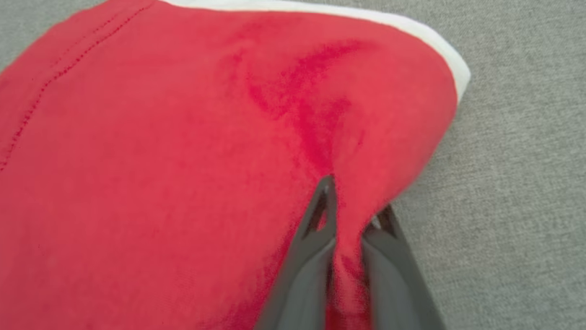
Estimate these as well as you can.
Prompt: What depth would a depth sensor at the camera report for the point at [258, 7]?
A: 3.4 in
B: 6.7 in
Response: B

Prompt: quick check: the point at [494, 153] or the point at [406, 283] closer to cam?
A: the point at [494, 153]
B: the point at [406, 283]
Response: B

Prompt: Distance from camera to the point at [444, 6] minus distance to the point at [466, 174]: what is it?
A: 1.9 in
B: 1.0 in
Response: B

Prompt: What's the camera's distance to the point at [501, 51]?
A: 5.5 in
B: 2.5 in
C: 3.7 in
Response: A

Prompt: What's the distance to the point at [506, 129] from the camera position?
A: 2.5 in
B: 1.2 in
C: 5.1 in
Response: C

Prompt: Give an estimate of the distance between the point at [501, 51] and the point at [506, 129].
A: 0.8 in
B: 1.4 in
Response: B

